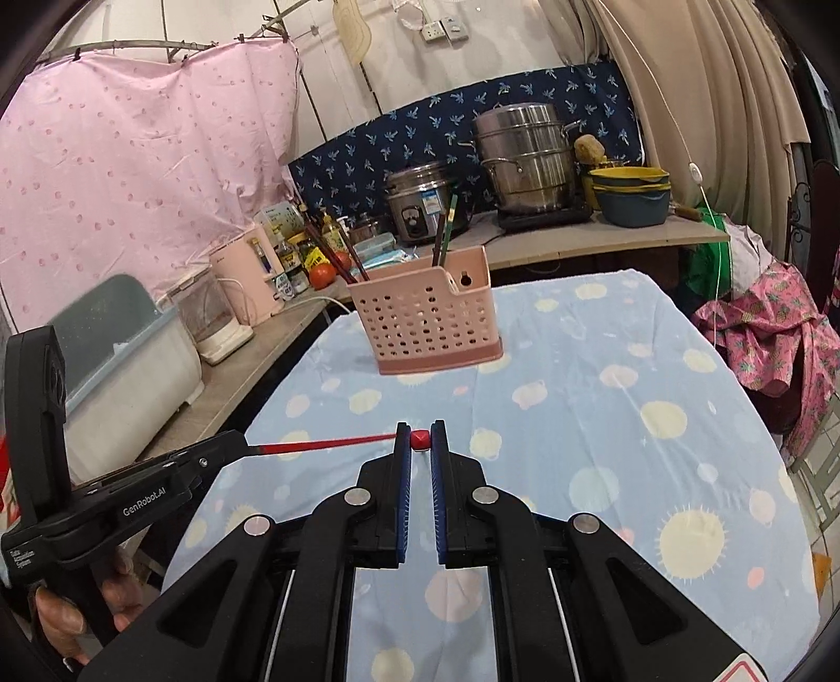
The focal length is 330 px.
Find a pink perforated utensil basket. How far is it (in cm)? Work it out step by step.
Pixel: (427, 318)
Endpoints: (364, 327), (493, 301)
Size in pixels = √((493 − 364)² + (327 − 301)²) = 132 px
Real size ≈ 17.9 cm
Distance = focal length × real size / size in pixels = 330 × 17.9 / 132 = 44.7 cm
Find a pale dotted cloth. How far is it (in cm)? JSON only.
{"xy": [608, 408], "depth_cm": 29.7}
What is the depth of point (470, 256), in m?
0.425
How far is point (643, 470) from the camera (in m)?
0.225
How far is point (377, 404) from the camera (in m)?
0.423
